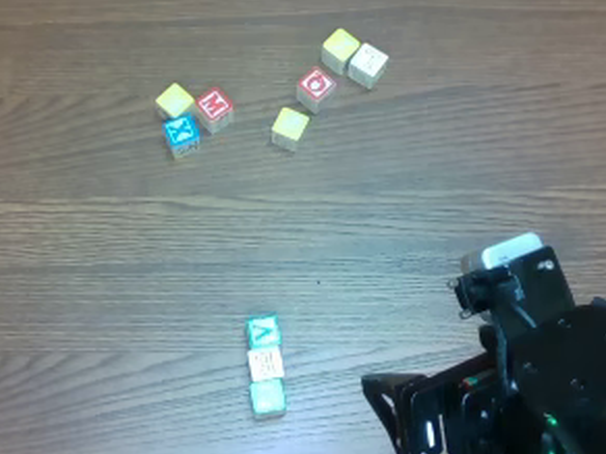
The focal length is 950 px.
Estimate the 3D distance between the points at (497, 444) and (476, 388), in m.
0.039
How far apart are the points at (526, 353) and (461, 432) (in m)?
0.095
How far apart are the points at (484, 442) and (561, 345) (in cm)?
11.6
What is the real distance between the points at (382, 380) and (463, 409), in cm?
7.0
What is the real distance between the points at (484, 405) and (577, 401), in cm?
11.8
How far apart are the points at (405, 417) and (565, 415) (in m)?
0.126
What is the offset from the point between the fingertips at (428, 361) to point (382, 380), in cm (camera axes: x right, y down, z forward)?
-3.8, 0.4, -5.1
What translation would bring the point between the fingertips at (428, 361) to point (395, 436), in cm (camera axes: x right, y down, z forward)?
-3.1, 3.7, -5.4
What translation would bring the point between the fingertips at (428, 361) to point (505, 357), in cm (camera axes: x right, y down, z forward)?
2.5, -1.5, -8.6
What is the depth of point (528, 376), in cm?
42.5
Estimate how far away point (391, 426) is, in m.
0.574
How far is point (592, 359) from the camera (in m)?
0.410
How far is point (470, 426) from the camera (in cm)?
51.4
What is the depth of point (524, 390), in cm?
42.1
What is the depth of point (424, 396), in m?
0.522
